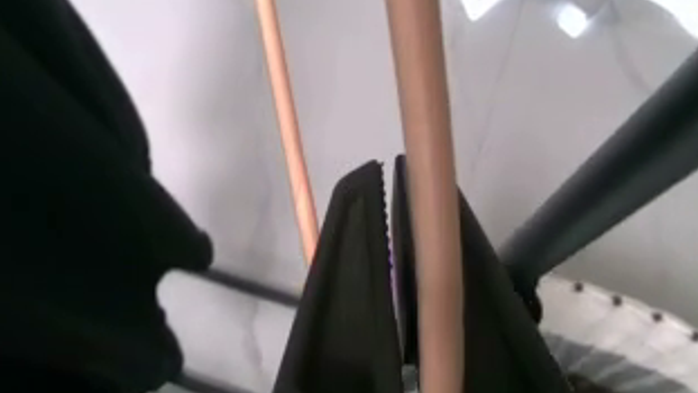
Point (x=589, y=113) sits 47 in from the camera.
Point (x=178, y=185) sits 43 in from the camera.
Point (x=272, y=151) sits 44 in from the camera.
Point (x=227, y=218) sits 43 in from the camera.
